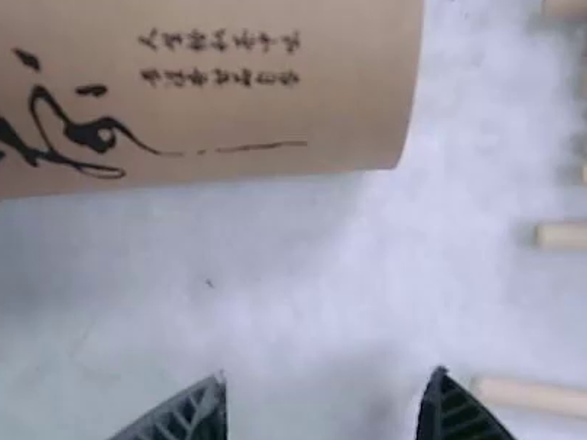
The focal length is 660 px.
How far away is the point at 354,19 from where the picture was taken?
98mm

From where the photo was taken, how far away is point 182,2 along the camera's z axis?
0.095 meters

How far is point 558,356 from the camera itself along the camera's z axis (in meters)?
0.145

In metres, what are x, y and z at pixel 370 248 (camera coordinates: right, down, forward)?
(0.018, 0.007, 0.157)

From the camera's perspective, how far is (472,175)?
15.6cm

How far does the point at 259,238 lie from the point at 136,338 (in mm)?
40

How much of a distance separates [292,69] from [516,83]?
7.7cm

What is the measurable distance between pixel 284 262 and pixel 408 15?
7.4 cm

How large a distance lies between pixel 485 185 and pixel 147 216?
0.082 m

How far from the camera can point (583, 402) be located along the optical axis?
141 millimetres

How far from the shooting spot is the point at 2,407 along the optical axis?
0.535 ft

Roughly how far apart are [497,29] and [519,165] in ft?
0.107

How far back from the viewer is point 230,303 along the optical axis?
0.160m

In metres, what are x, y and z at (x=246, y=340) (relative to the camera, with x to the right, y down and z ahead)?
(-0.011, 0.029, 0.157)

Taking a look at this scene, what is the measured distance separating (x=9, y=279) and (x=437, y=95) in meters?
0.116

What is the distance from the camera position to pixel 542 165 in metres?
0.153

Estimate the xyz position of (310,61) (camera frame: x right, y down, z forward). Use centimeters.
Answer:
(0.3, -2.4, 10.1)

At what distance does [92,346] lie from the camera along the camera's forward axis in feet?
0.532
